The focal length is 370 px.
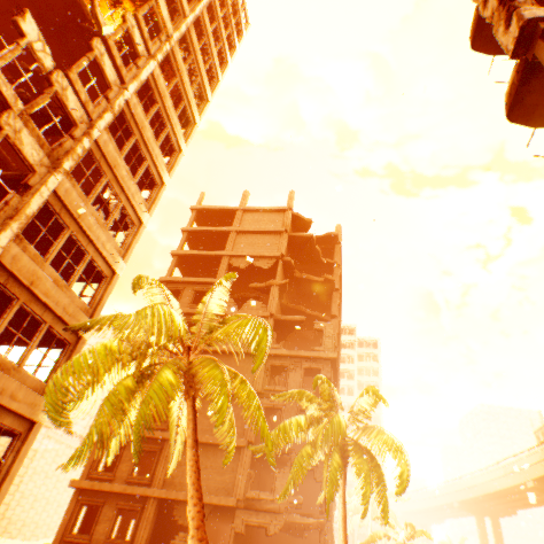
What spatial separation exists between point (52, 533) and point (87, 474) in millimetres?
80018

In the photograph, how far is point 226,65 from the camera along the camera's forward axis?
28434 millimetres

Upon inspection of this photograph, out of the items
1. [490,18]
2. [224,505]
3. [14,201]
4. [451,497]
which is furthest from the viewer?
[451,497]

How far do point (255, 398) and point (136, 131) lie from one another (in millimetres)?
13028

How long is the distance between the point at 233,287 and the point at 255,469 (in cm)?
1598

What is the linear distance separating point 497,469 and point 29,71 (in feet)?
236

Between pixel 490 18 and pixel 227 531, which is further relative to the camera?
pixel 227 531

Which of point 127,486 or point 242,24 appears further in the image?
point 242,24

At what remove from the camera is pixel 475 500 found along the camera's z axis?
221ft

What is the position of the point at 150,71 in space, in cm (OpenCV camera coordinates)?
(-579, -969, 1763)

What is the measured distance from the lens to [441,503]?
2837 inches

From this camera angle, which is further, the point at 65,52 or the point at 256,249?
the point at 256,249

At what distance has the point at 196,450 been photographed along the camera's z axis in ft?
34.4

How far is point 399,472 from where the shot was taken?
45.3 ft

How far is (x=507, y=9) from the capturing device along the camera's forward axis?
540 centimetres

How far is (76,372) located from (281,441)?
9.18 m

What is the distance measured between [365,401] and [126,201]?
47.0 ft

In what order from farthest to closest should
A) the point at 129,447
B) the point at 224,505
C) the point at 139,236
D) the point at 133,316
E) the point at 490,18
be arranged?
the point at 129,447, the point at 224,505, the point at 139,236, the point at 133,316, the point at 490,18

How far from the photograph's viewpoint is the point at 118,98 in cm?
1540

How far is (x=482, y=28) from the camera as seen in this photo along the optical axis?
7488 mm

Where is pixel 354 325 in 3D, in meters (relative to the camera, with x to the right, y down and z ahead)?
(16.90, 10.72, 74.54)

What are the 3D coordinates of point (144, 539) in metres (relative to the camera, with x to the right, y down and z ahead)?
(-6.98, 14.74, 21.68)

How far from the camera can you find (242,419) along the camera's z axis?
25021 millimetres
